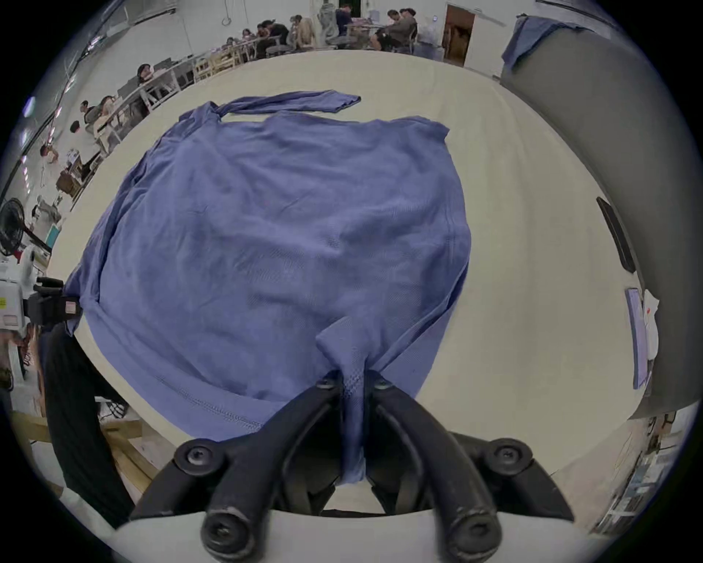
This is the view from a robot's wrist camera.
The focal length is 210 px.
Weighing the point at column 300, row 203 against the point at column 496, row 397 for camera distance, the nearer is the point at column 496, row 397.
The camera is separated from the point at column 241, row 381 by 15.8 centimeters.
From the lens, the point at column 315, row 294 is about 17.8 centimeters away.
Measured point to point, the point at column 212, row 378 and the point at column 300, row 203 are 20.4 centimeters apart.
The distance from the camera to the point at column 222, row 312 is 17.8 centimeters.
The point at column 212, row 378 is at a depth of 15.9 centimeters.
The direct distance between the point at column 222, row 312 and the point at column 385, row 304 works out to 15.5 centimeters.
